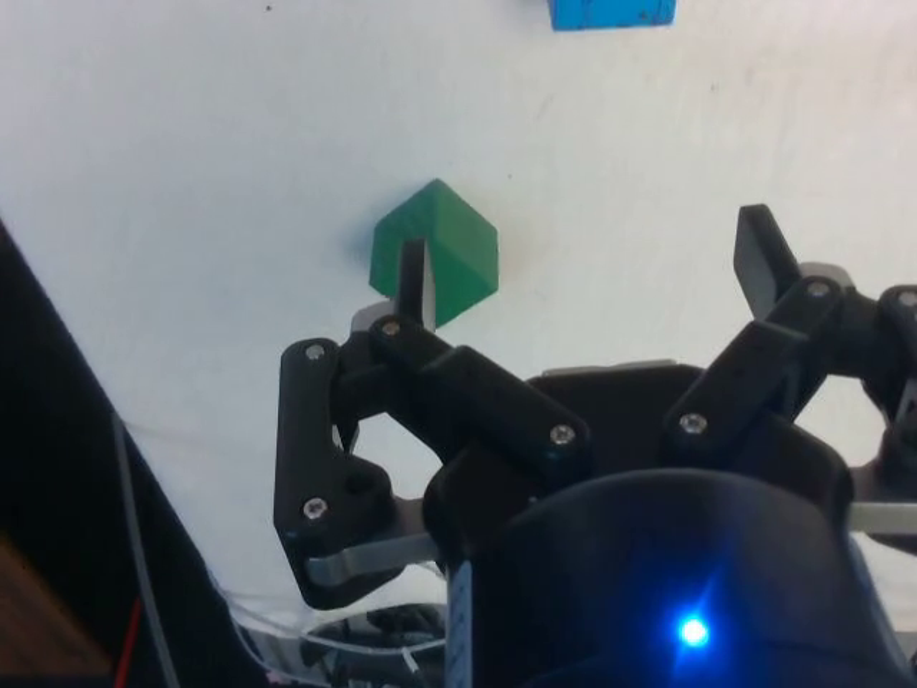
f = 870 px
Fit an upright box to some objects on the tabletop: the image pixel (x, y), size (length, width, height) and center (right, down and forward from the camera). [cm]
green block: [463, 248]; [5.5, 4.8, 5.2]; [-1.3, -5.3, 47.3] cm

